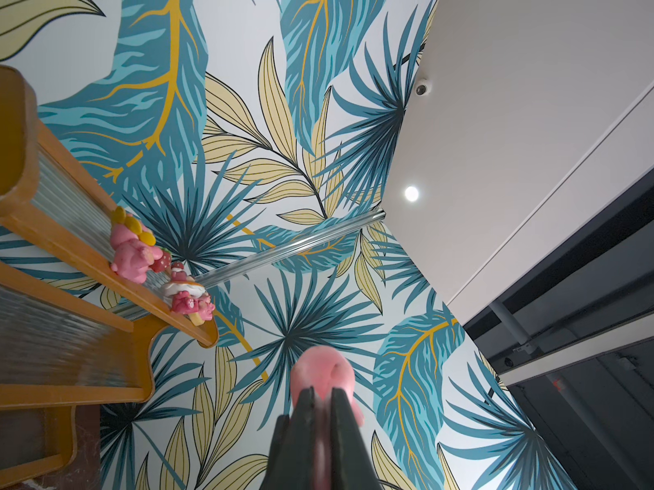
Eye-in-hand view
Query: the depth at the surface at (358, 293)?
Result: 0.872 meters
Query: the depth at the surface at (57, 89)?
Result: 0.388 meters
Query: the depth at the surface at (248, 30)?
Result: 0.451 meters
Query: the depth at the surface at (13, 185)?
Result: 0.142 meters
